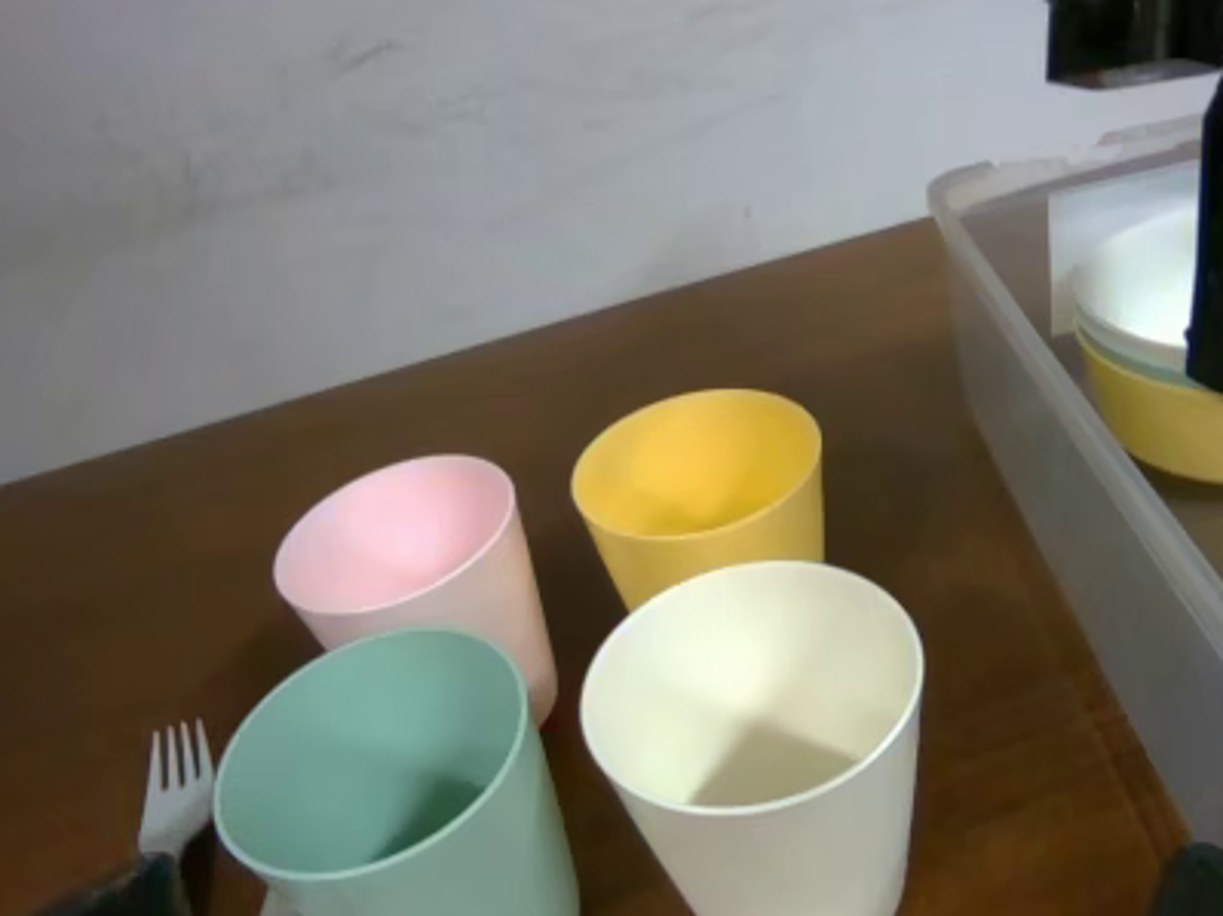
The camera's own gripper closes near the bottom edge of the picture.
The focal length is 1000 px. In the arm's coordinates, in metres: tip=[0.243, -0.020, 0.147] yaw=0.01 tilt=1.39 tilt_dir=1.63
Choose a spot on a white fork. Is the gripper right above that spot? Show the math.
White fork: at (179, 752)
Going straight down, the gripper lands: below the image
Offset right in the image ~ -0.232 m
Offset up in the image ~ 0.197 m
Image right, in the arm's axes = (cos(yaw), sin(yaw)) = (cos(0.01), sin(0.01)) = (1.000, 0.010)
Image up, in the arm's axes = (-sin(yaw), cos(yaw)) = (-0.010, 1.000)
Move = offset right * image right + offset up * image up = -0.232 * (1.000, 0.010) + 0.197 * (-0.010, 1.000) = (-0.234, 0.195) m
New position = tip + move = (0.243, -0.020) + (-0.234, 0.195) = (0.009, 0.175) m
Distance to move = sqrt((-0.234)**2 + 0.195**2) = 0.305 m
Lined up (within 0.02 m)? 0.305 >= 0.02, so no
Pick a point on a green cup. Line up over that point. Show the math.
Green cup: at (390, 819)
Going straight down, the gripper lands: below the image
Offset right in the image ~ -0.116 m
Offset up in the image ~ 0.128 m
Image right, in the arm's axes = (cos(yaw), sin(yaw)) = (cos(0.01), sin(0.01)) = (1.000, 0.010)
Image up, in the arm's axes = (-sin(yaw), cos(yaw)) = (-0.010, 1.000)
Move = offset right * image right + offset up * image up = -0.116 * (1.000, 0.010) + 0.128 * (-0.010, 1.000) = (-0.117, 0.127) m
New position = tip + move = (0.243, -0.020) + (-0.117, 0.127) = (0.126, 0.107) m
Distance to move = sqrt((-0.117)**2 + 0.127**2) = 0.173 m
Lined up before the move (within 0.02 m)? 0.173 >= 0.02, so no
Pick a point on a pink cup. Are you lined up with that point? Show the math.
Pink cup: at (406, 559)
Going straight down, the gripper lands: below the image
Offset right in the image ~ -0.120 m
Offset up in the image ~ 0.214 m
Image right, in the arm's axes = (cos(yaw), sin(yaw)) = (cos(0.01), sin(0.01)) = (1.000, 0.010)
Image up, in the arm's axes = (-sin(yaw), cos(yaw)) = (-0.010, 1.000)
Move = offset right * image right + offset up * image up = -0.120 * (1.000, 0.010) + 0.214 * (-0.010, 1.000) = (-0.122, 0.213) m
New position = tip + move = (0.243, -0.020) + (-0.122, 0.213) = (0.121, 0.193) m
Distance to move = sqrt((-0.122)**2 + 0.213**2) = 0.245 m
Lined up (within 0.02 m)? 0.245 >= 0.02, so no
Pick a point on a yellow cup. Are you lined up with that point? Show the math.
Yellow cup: at (697, 476)
Going straight down, the gripper lands: below the image
Offset right in the image ~ -0.018 m
Offset up in the image ~ 0.228 m
Image right, in the arm's axes = (cos(yaw), sin(yaw)) = (cos(0.01), sin(0.01)) = (1.000, 0.010)
Image up, in the arm's axes = (-sin(yaw), cos(yaw)) = (-0.010, 1.000)
Move = offset right * image right + offset up * image up = -0.018 * (1.000, 0.010) + 0.228 * (-0.010, 1.000) = (-0.020, 0.228) m
New position = tip + move = (0.243, -0.020) + (-0.020, 0.228) = (0.223, 0.208) m
Distance to move = sqrt((-0.020)**2 + 0.228**2) = 0.229 m
Lined up (within 0.02 m)? 0.229 >= 0.02, so no
